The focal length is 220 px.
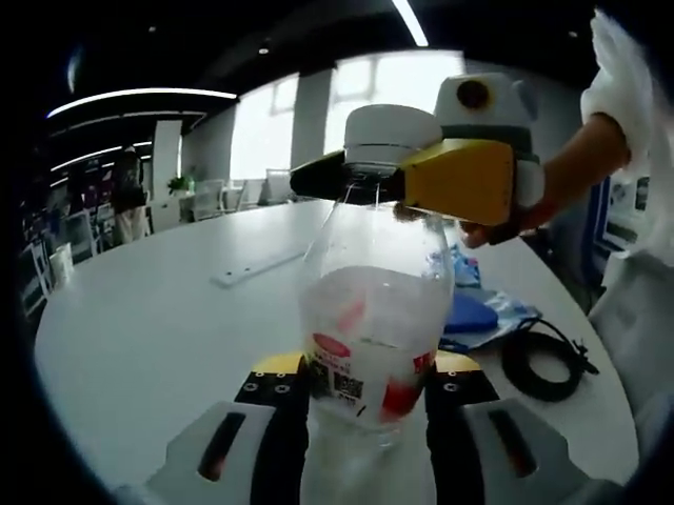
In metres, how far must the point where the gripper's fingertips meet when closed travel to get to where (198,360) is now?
0.161

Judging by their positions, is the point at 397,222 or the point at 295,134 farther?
the point at 295,134

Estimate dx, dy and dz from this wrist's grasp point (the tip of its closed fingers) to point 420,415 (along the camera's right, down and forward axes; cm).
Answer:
(4.9, 6.7, 1.0)

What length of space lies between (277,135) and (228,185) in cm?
112.8

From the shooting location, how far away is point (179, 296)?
24.7 cm

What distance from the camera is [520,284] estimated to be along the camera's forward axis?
358mm

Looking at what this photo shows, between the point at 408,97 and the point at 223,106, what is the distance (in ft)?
13.267

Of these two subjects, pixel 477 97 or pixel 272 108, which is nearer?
pixel 477 97

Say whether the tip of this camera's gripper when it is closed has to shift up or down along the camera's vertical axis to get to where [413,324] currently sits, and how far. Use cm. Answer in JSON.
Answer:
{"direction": "up", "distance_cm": 3.0}

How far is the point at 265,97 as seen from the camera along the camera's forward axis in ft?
9.476

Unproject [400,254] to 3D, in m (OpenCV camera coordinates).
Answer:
(0.013, -0.002, 0.069)

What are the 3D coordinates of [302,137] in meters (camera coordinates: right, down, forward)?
(-0.797, -1.734, 2.768)

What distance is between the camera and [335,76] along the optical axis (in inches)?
89.53

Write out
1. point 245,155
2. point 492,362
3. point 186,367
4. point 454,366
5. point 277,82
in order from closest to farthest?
point 454,366
point 186,367
point 492,362
point 277,82
point 245,155

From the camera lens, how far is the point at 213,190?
2547mm

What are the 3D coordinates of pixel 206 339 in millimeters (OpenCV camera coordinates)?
(-161, 85, 186)

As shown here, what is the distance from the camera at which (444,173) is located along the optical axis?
0.061m

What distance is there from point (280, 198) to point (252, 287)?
6.962 feet

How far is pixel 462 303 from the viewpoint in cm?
27.3

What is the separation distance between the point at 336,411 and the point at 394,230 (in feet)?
0.271

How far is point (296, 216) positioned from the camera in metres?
0.827

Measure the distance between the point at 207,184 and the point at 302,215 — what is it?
8.570ft

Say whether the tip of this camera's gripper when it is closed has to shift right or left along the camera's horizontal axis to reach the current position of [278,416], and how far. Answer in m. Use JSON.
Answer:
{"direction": "left", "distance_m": 0.024}

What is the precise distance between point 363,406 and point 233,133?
4.942m

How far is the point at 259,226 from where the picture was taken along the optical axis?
2.129 feet

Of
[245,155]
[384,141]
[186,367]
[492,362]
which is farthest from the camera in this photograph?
[245,155]

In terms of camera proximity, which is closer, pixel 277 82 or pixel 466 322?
pixel 466 322
